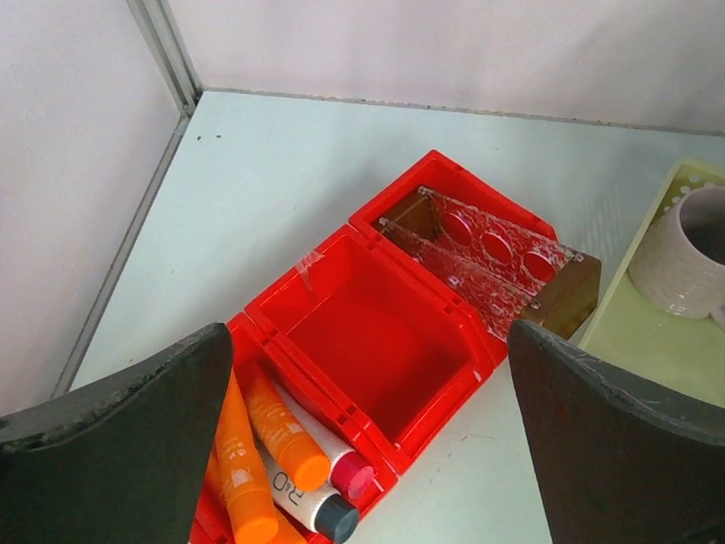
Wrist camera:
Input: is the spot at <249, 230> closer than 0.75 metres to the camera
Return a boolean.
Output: True
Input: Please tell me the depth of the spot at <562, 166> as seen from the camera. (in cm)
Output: 56.9 centimetres.
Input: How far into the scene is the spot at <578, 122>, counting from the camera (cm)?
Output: 60.4 centimetres.
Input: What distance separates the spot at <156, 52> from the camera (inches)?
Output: 23.9 inches.
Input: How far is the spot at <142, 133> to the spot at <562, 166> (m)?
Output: 0.512 metres.
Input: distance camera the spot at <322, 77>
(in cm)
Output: 62.5 centimetres.
